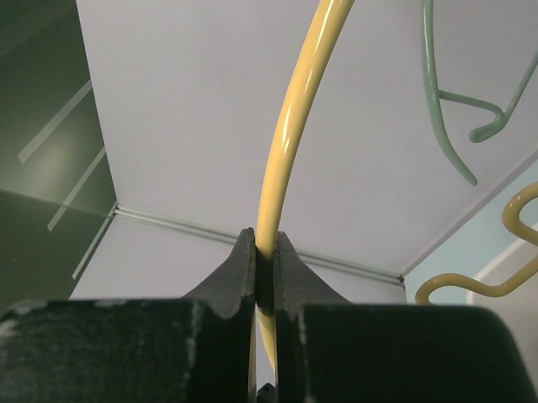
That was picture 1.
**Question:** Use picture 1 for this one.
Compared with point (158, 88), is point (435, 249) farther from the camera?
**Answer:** Yes

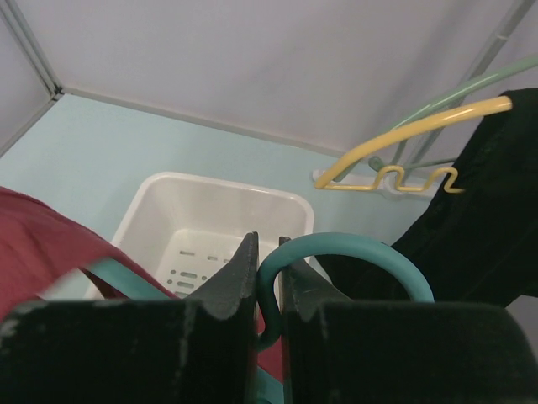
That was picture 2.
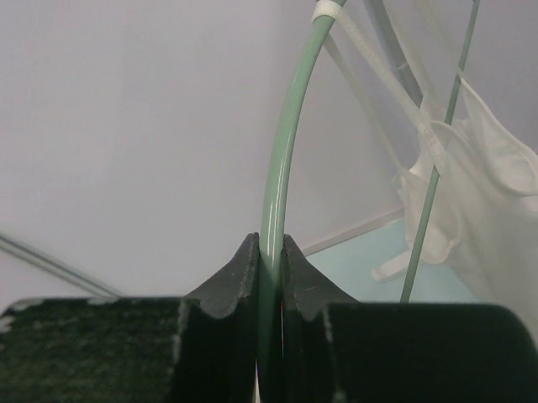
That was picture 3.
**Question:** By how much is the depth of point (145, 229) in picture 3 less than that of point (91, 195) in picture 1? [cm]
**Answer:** 38.4 centimeters

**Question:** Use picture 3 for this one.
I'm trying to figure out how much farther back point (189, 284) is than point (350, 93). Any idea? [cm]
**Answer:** 40.3 centimeters

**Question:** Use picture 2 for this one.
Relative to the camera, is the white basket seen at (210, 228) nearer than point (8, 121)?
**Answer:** Yes

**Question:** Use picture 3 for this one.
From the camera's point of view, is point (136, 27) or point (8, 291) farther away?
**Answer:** Point (8, 291)

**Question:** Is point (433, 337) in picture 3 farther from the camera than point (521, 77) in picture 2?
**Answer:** No

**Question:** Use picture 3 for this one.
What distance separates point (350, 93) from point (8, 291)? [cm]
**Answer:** 93.1 centimeters

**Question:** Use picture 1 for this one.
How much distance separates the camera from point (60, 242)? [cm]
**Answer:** 111.0 centimeters

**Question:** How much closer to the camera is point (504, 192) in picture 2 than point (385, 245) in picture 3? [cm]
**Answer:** 40.2 centimeters

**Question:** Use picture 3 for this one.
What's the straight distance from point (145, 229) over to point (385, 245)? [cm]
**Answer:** 55.2 centimeters

